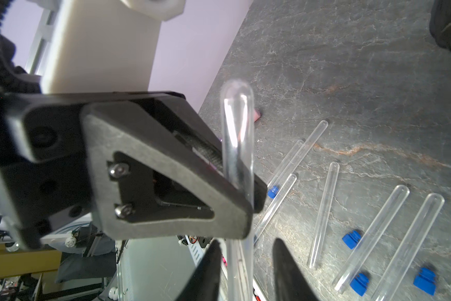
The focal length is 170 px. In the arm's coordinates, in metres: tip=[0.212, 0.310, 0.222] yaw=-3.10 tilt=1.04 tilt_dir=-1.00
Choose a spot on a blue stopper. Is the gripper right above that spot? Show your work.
Blue stopper: at (425, 280)
Going straight down, the gripper lands at: (344, 237)
Gap right in the image: about 0.071 m
Gap up in the image: about -0.035 m
Image right, in the arm's axes = (cos(yaw), sin(yaw)) = (cos(-3.10), sin(-3.10)) = (-0.999, -0.042)
Image up, in the arm's axes = (-sin(yaw), cos(yaw)) = (0.042, -0.999)
Move = gap right * image right + gap up * image up = 0.071 * (-0.999, -0.042) + (-0.035) * (0.042, -0.999) = (-0.072, 0.032) m
Goal = tip + move = (0.212, 0.310) + (-0.072, 0.032) = (0.140, 0.342) m
Length of the move = sqrt((-0.072)^2 + 0.032^2) = 0.079 m
Lined up (within 0.02 m)? 0.079 >= 0.02, so no
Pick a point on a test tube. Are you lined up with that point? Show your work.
Test tube: at (362, 249)
Going straight down, the gripper lands at: (344, 237)
Gap right in the image: about 0.017 m
Gap up in the image: about -0.014 m
Image right, in the arm's axes = (cos(yaw), sin(yaw)) = (cos(-3.10), sin(-3.10)) = (-0.999, -0.042)
Image up, in the arm's axes = (-sin(yaw), cos(yaw)) = (0.042, -0.999)
Move = gap right * image right + gap up * image up = 0.017 * (-0.999, -0.042) + (-0.014) * (0.042, -0.999) = (-0.018, 0.013) m
Goal = tip + move = (0.212, 0.310) + (-0.018, 0.013) = (0.194, 0.323) m
Length of the move = sqrt((-0.018)^2 + 0.013^2) = 0.022 m
Lined up (within 0.02 m)? 0.022 >= 0.02, so no
